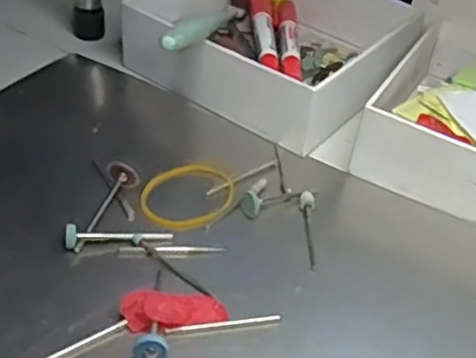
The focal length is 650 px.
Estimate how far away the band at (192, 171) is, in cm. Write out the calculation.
Edges: (140, 209), (234, 186)
Real span ≈ 4.5 cm
Span in the image = √((234 - 140)² + (209 - 186)²) = 97 px
Distance = focal length × real span / span in the image = 650 × 4.5 / 97 = 30.2 cm
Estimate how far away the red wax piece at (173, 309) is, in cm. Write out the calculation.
Edges: (121, 315), (220, 303)
Real span ≈ 3.8 cm
Span in the image = √((220 - 121)² + (315 - 303)²) = 100 px
Distance = focal length × real span / span in the image = 650 × 3.8 / 100 = 24.7 cm
